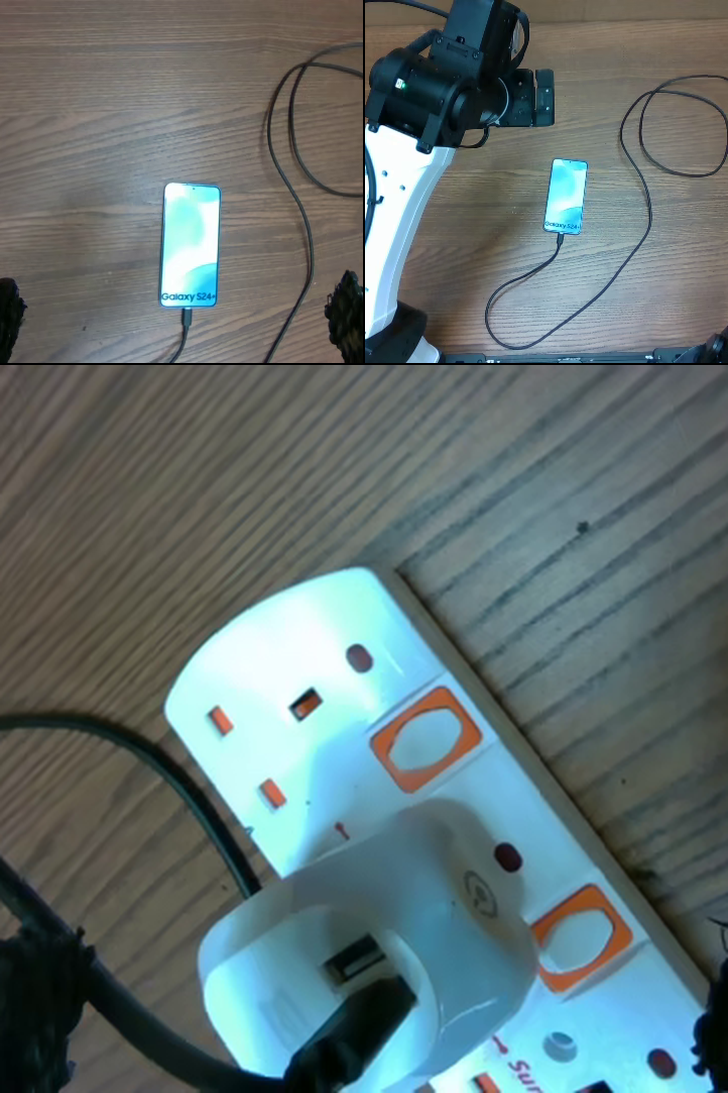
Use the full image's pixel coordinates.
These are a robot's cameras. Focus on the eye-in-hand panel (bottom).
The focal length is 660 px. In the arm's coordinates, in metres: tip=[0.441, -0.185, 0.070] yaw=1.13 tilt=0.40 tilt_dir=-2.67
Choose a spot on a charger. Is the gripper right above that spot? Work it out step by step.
Charger: pixel (354, 1029)
Where the gripper would land: (443, 902)
Error right in the picture ≈ -0.010 m
Error up in the picture ≈ -0.017 m
Picture right, in the arm's axes = (cos(yaw), sin(yaw)) = (cos(1.13), sin(1.13)) = (0.427, 0.904)
Picture up, in the arm's axes = (-sin(yaw), cos(yaw)) = (-0.904, 0.427)
Move = error right × picture right + error up × picture up = -0.010 × (0.427, 0.904) + (-0.017) × (-0.904, 0.427) = (0.011, -0.016) m
Target = tip + move = (0.441, -0.185) + (0.011, -0.016) = (0.452, -0.201) m
Length of the move = √(0.011² + (-0.016)²) = 0.019 m
Lined up (within 0.02 m)? 0.019 < 0.02, so yes
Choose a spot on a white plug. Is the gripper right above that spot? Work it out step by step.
White plug: pixel (373, 932)
Where the gripper would land: (443, 902)
Error right in the picture ≈ -0.011 m
Error up in the picture ≈ -0.006 m
Picture right, in the arm's axes = (cos(yaw), sin(yaw)) = (cos(1.13), sin(1.13)) = (0.427, 0.904)
Picture up, in the arm's axes = (-sin(yaw), cos(yaw)) = (-0.904, 0.427)
Move = error right × picture right + error up × picture up = -0.011 × (0.427, 0.904) + (-0.006) × (-0.904, 0.427) = (0.001, -0.013) m
Target = tip + move = (0.441, -0.185) + (0.001, -0.013) = (0.442, -0.198) m
Length of the move = √(0.001² + (-0.013)²) = 0.013 m
Lined up (within 0.02 m)? 0.013 < 0.02, so yes
